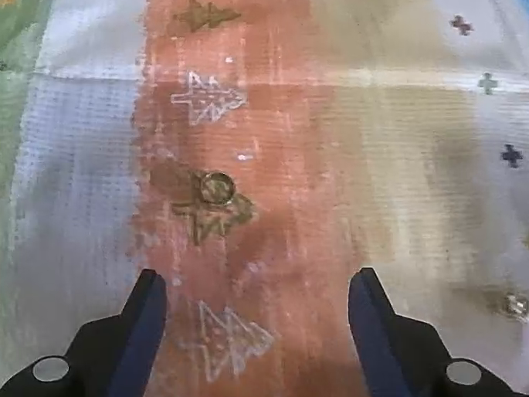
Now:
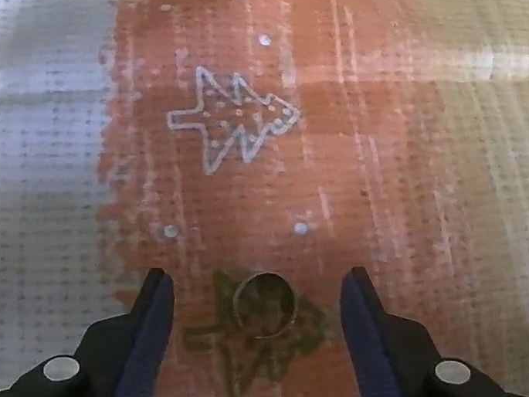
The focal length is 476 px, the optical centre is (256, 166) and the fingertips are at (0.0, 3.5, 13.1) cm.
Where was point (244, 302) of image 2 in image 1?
[207, 189]
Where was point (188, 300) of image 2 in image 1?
[176, 189]
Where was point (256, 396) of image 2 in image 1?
[210, 243]
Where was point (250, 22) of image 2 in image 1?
[221, 49]
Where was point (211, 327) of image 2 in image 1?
[187, 204]
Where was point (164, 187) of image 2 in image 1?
[167, 131]
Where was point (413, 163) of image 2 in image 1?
[313, 129]
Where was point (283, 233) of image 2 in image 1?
[232, 159]
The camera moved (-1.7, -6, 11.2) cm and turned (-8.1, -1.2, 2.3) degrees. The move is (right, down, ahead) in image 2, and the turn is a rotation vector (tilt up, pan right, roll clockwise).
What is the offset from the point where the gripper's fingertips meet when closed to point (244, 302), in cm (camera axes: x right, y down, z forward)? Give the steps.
Match in image 1: (207, 189)
Lens distortion: small
Corrected for the turn = (207, 189) rotated by (8.1, 1.2, -2.3) degrees = (217, 123)
Disparity in y = 123 - 302 = -179 px
Pixels from centre = 123 - 166 = -43 px
Depth = (focal length * move down - pixels from centre * move ahead) / disparity = (476 * (-6) - (-43) * 11.2) / (-179) = (-2856 - (-481.6)) / (-179) = -2374.4 / (-179) = 13.3 cm
Right of the camera = (x - centre x) * depth / focal length = (244 - 256) * 13.3 / 476 = -0.3 cm
Down from the camera = (y - centre y) * depth / focal length = (302 - 166) * 13.3 / 476 = 3.8 cm
From the fingertips = (right, down, depth) - fingertips = (-0.3, 3.8, 13.3) - (0.0, 3.5, 13.1) = (-0.3, 0.3, 0.2) cm
Between the fingers? yes
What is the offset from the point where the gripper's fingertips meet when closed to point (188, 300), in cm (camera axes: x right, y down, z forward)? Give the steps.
Match in image 1: (176, 189)
Lens distortion: small
Corrected for the turn = (176, 189) rotated by (8.1, 1.2, -2.3) degrees = (186, 125)
Disparity in y = 125 - 300 = -175 px
Pixels from centre = 125 - 166 = -41 px
Depth = (focal length * move down - pixels from centre * move ahead) / disparity = (476 * (-6) - (-41) * 11.2) / (-175) = (-2856 - (-459.2)) / (-175) = -2396.8 / (-175) = 13.7 cm
Right of the camera = (x - centre x) * depth / focal length = (188 - 256) * 13.7 / 476 = -2.0 cm
Down from the camera = (y - centre y) * depth / focal length = (300 - 166) * 13.7 / 476 = 3.9 cm
From the fingertips = (right, down, depth) - fingertips = (-2.0, 3.9, 13.7) - (0.0, 3.5, 13.1) = (-2.0, 0.4, 0.6) cm
Between the fingers? maybe
